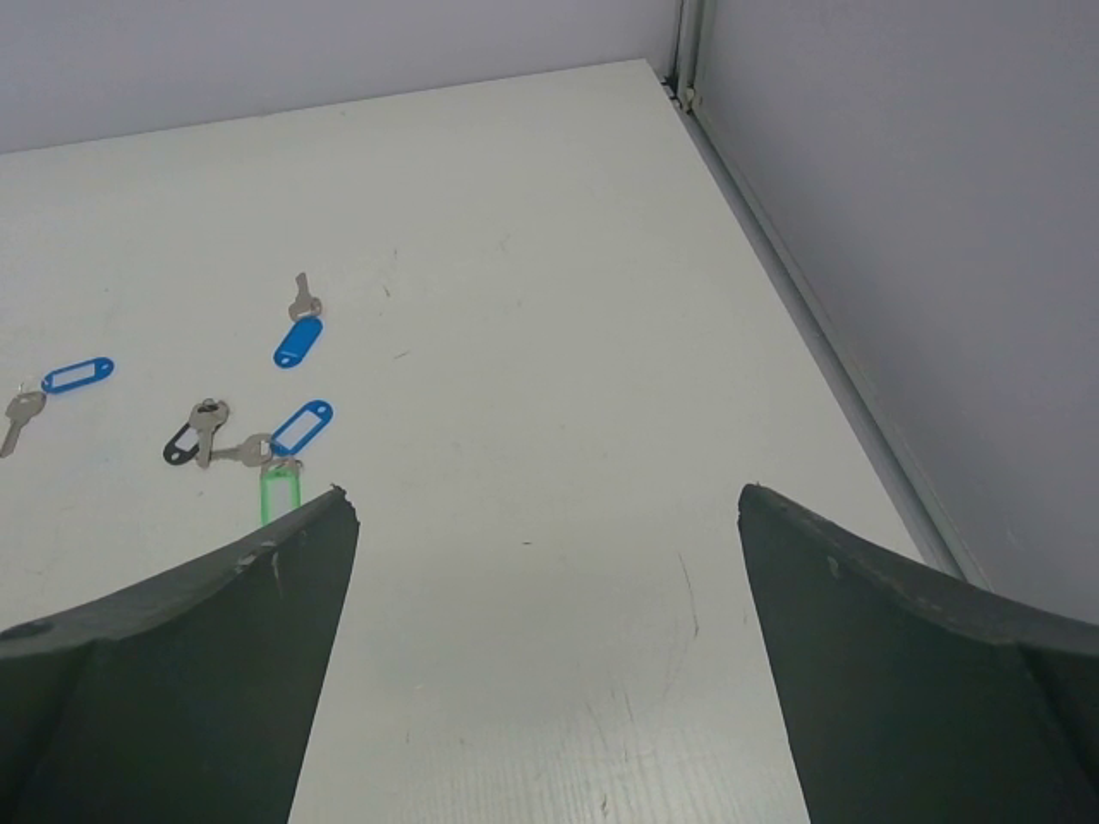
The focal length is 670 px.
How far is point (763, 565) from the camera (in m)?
0.134
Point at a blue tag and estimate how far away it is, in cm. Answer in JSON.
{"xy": [86, 373], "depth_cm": 48.5}
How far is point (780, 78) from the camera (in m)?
0.548
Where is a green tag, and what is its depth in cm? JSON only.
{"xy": [280, 479], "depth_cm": 42.7}
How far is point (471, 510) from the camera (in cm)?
41.0
